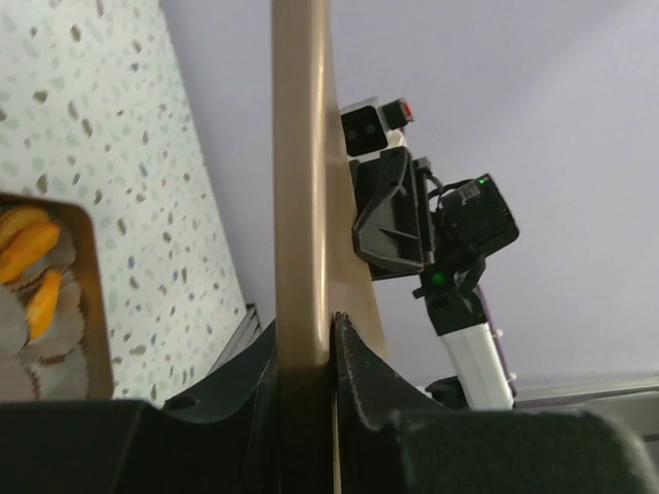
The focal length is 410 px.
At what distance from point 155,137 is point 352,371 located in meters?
0.616

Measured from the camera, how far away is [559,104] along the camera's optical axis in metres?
0.682

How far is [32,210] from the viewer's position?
0.336 meters

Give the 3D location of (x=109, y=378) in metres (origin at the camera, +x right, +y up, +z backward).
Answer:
(-0.199, -0.119, -0.365)

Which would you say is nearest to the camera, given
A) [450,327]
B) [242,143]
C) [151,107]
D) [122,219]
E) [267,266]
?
[450,327]

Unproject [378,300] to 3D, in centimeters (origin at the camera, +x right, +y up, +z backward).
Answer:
(10.3, -11.2, -84.3)

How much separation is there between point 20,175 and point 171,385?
31.5 centimetres

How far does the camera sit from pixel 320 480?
94mm

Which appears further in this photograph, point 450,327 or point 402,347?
point 402,347

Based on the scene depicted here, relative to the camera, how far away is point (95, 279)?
36.7 cm

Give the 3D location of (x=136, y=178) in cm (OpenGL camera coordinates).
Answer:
(-26.0, 9.2, -54.5)

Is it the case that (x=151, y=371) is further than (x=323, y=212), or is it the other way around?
(x=151, y=371)

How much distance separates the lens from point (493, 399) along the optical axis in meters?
0.515

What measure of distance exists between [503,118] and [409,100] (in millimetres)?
166

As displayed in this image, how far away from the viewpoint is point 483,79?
68.7 cm

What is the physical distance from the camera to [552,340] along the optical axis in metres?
0.816

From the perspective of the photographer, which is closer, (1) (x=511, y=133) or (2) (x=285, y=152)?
(2) (x=285, y=152)

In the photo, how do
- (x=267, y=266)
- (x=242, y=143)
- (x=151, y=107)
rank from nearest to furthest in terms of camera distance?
(x=151, y=107) → (x=242, y=143) → (x=267, y=266)

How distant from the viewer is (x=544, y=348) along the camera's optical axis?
823 millimetres

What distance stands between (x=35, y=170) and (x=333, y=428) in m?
0.422

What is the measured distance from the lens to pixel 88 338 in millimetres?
368

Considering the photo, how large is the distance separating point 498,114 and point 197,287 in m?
0.594

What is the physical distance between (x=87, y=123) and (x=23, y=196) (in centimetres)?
17.3
